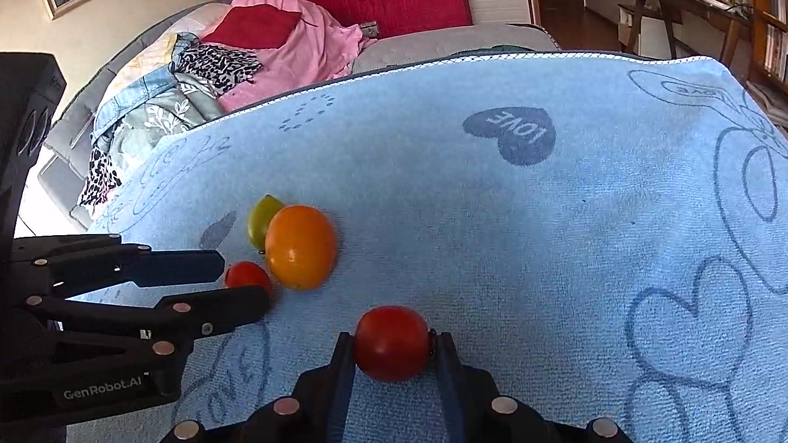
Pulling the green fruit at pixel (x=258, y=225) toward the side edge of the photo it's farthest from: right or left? right
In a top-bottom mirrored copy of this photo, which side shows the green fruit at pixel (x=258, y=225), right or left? left
